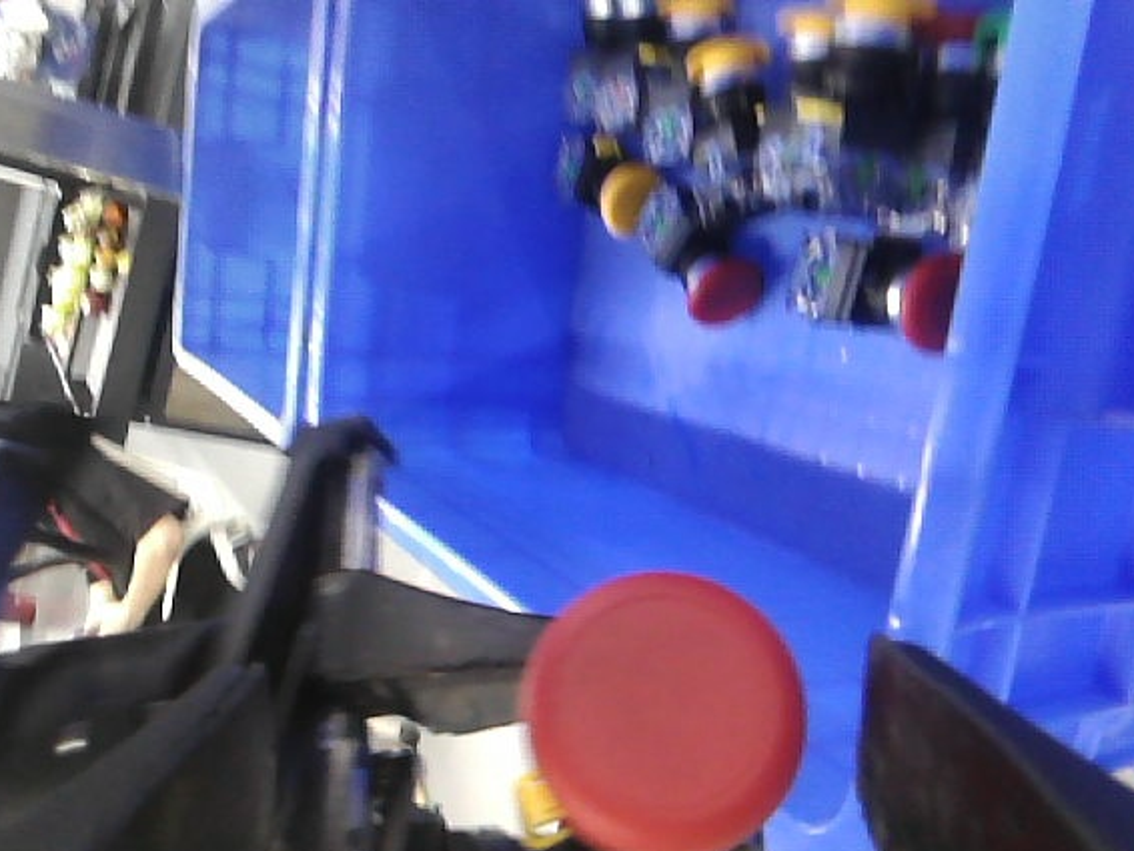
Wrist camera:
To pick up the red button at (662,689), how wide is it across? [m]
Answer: ~0.033 m
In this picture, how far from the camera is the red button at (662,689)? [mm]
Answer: ~118 mm
